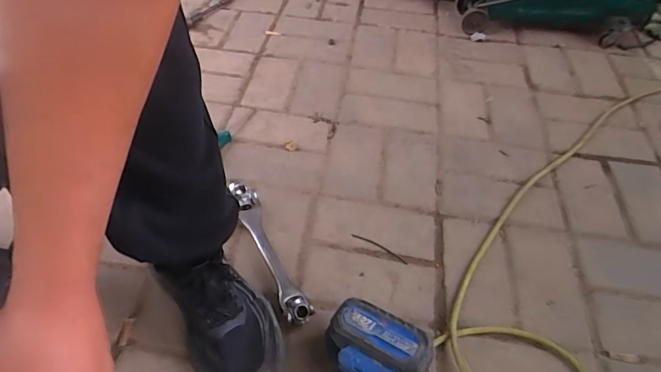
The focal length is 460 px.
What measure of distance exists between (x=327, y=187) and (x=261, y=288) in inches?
7.85

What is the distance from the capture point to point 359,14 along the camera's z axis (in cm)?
116.3

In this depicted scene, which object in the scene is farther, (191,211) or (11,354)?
(191,211)

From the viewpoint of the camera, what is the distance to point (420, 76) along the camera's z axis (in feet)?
3.21

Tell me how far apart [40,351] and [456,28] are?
1.10 meters

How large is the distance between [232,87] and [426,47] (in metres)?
0.46

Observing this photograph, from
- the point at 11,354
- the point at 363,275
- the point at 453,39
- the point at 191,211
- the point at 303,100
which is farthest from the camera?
the point at 453,39

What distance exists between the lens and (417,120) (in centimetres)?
89.5

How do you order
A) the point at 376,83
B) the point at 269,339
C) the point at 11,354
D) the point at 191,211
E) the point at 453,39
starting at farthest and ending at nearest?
the point at 453,39 > the point at 376,83 > the point at 269,339 > the point at 191,211 > the point at 11,354

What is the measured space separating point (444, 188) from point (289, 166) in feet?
0.85

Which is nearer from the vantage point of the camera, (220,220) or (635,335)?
(220,220)

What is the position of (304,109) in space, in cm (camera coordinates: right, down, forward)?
(-5.2, -14.8, 88.6)

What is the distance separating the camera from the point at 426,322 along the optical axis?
23.79 inches

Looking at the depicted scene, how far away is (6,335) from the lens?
0.842 feet

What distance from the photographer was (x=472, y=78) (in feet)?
3.35

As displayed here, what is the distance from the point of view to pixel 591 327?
2.112 feet

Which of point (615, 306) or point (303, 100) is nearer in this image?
point (615, 306)

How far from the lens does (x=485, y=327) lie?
1.983 ft

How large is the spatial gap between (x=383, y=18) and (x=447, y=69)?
211 millimetres

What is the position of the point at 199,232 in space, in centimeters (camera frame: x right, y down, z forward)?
(-13.9, 4.9, 47.8)

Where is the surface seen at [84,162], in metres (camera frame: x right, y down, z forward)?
(-0.130, -0.013, 0.234)

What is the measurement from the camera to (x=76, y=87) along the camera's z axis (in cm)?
21.6

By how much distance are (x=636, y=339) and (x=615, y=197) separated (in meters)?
0.26
